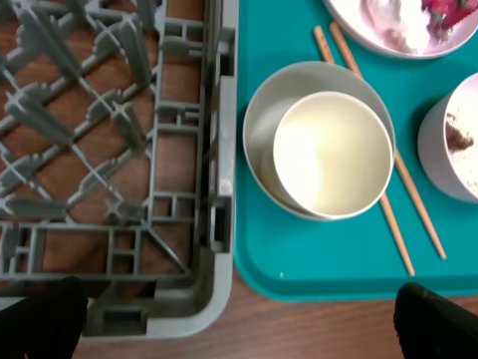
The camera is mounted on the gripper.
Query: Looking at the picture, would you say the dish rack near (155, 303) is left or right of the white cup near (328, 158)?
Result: left
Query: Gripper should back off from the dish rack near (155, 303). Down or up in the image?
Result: up
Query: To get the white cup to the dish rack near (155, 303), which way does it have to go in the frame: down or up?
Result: down
